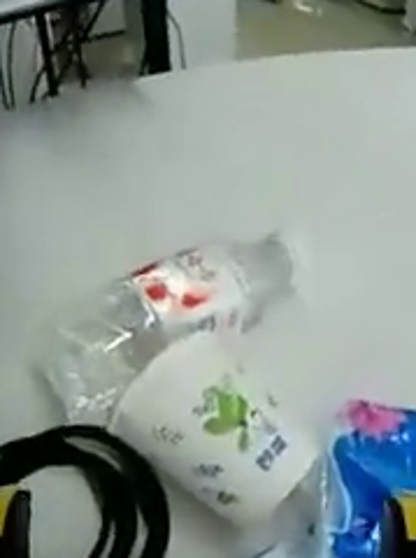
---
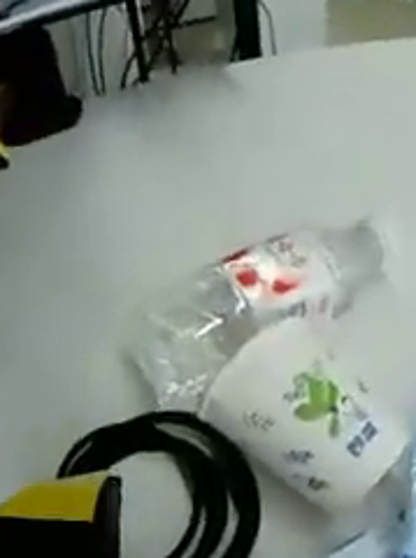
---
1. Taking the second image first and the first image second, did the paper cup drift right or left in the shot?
left
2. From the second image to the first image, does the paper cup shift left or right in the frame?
left
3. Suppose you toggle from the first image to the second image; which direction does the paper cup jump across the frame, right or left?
right
